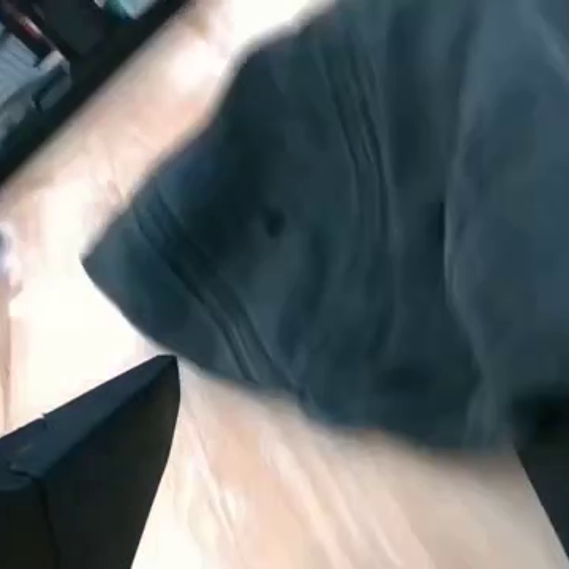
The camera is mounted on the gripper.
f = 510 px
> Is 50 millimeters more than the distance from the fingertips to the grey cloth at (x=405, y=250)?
Yep.
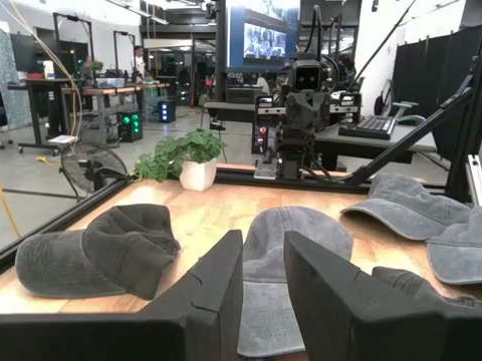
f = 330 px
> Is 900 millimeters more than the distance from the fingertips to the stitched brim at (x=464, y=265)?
Yep.
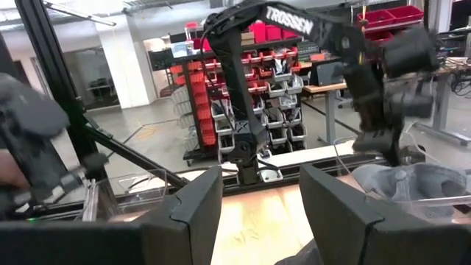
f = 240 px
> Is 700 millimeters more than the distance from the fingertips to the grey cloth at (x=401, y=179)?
Yep.
